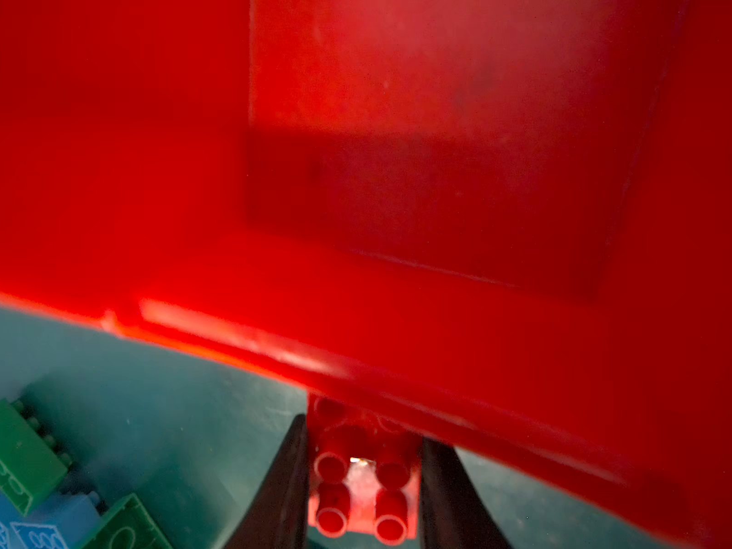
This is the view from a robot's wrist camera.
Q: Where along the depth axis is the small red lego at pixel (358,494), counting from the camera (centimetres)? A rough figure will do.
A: 8cm
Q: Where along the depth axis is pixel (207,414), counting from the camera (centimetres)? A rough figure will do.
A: 15cm
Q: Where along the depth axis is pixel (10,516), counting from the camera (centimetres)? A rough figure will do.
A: 21cm
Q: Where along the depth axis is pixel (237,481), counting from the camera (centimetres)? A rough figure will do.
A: 15cm
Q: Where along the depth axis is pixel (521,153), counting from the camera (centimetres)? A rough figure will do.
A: 8cm
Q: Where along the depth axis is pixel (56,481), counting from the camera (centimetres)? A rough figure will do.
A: 19cm
